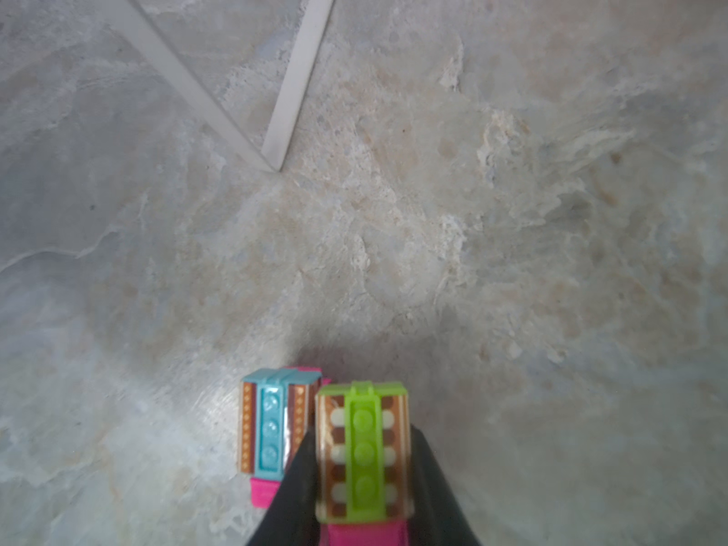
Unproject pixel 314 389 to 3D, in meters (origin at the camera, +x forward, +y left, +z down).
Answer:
(0.103, 0.017, 0.036)

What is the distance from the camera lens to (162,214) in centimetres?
14.8

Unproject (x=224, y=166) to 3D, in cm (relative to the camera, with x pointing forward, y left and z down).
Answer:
(14.8, 6.8, -4.8)

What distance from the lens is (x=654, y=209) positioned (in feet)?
0.421

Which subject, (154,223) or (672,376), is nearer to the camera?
(672,376)

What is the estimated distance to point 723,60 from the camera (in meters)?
0.133

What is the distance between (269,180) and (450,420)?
12.8 centimetres

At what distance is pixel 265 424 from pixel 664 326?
156 mm

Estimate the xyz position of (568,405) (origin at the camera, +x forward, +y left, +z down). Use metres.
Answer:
(0.122, -0.082, 0.049)

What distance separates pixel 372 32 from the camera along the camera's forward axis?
0.149m

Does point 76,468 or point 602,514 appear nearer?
point 602,514

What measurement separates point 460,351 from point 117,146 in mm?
190

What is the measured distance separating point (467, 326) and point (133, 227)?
16.2 cm

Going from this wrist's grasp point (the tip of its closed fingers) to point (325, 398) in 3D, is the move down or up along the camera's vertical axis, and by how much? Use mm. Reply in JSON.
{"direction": "up", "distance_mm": 19}

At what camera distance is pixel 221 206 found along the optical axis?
146 mm

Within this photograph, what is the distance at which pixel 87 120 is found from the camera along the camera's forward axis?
0.158 meters

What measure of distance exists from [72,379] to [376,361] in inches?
5.62

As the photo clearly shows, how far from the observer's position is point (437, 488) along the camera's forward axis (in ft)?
0.224

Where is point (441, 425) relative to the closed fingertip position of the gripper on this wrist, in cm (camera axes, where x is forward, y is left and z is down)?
(3.1, -3.3, 0.8)

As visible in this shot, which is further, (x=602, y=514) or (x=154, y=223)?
(x=154, y=223)

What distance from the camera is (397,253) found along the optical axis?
13.6 cm

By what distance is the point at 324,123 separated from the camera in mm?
146

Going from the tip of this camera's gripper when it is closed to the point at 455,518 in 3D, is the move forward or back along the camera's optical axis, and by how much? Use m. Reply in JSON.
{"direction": "back", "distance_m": 0.034}

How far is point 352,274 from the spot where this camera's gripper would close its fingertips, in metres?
0.065

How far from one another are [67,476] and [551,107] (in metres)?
0.268
